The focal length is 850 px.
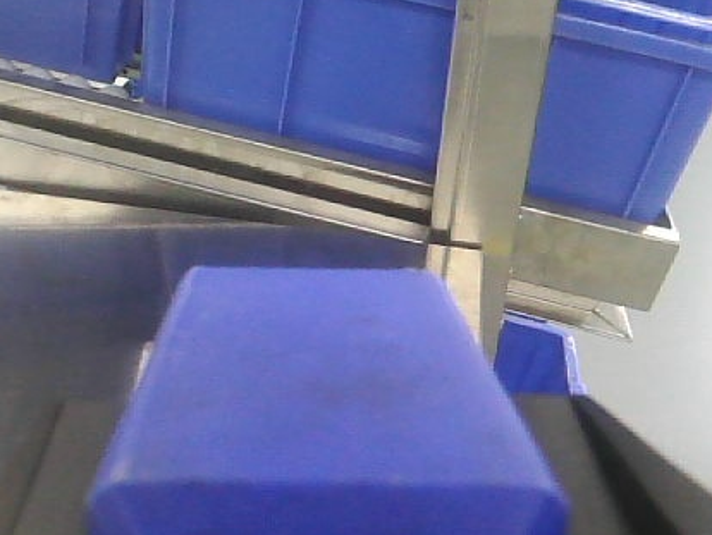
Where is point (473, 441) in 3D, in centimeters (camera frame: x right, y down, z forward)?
(1.1, 1.6, 8.1)

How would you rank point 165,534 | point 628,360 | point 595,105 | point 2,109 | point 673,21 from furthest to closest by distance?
point 628,360 → point 2,109 → point 595,105 → point 673,21 → point 165,534

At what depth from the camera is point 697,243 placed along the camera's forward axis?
217.4 cm

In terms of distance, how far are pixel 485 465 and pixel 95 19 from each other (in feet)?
2.380

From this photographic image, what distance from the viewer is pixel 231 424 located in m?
0.083

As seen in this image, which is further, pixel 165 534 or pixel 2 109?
pixel 2 109

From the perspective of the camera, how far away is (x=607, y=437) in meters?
0.103

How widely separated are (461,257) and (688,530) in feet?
1.784

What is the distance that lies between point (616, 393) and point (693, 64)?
114.6cm

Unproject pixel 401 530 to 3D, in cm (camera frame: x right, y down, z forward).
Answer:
(0.4, 2.3, 7.5)

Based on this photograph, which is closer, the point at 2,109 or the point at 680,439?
the point at 2,109

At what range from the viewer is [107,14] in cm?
71.9

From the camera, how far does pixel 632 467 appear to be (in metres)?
0.095

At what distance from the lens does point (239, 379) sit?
9.1cm

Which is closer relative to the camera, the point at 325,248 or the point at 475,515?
the point at 475,515

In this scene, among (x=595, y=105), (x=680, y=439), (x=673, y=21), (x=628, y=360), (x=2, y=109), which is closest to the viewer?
(x=673, y=21)

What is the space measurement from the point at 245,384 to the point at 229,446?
12 millimetres

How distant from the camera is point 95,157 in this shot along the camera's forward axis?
0.663 meters

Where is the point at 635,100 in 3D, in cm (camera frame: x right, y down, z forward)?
(20.8, -12.5, 64.1)

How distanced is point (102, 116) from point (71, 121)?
0.101 feet

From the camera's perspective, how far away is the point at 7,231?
615mm

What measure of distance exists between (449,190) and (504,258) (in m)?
0.067

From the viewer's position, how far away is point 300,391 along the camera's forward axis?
3.50 inches
